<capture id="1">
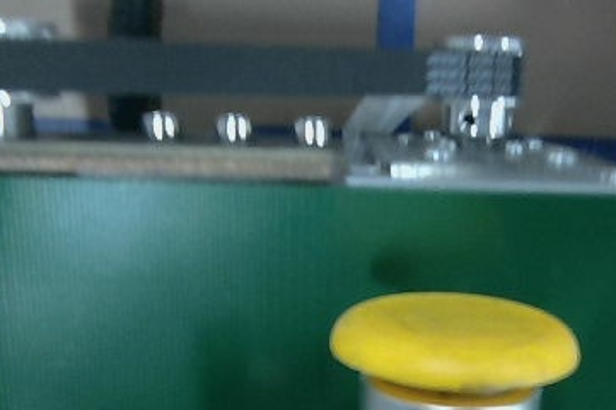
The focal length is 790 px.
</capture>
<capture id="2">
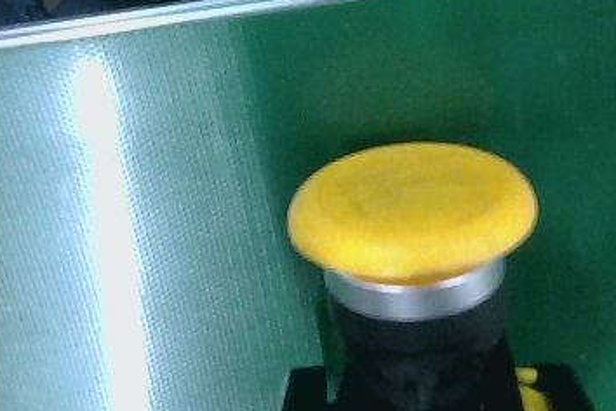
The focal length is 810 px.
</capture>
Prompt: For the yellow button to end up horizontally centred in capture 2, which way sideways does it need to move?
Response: left

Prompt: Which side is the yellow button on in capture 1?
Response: right

